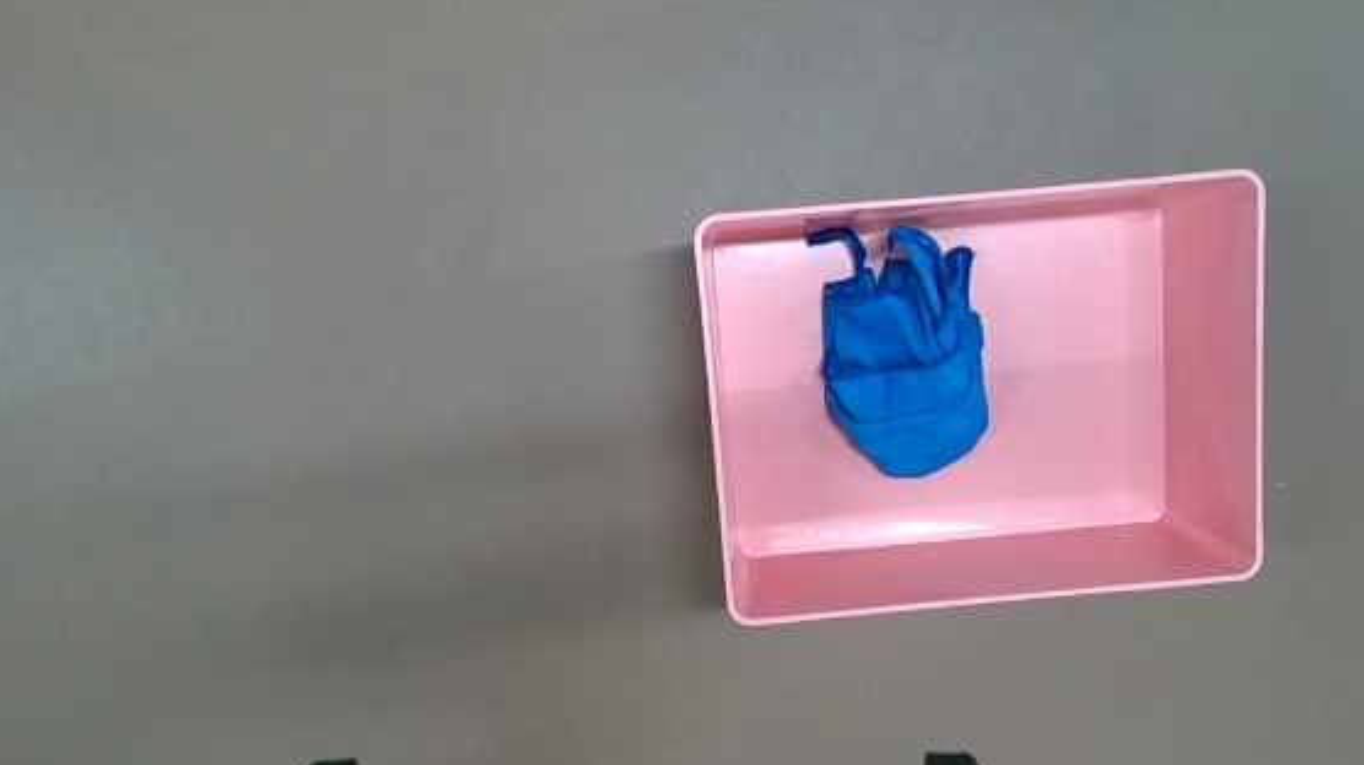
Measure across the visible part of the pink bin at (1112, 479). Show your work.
Real size ≈ 33.4 cm
Edge pixels: (713, 421), (1260, 372)
Size in pixels = √((1260 - 713)² + (421 - 372)²) = 549 px
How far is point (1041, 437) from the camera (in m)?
0.648
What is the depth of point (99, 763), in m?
0.685
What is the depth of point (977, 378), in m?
0.610
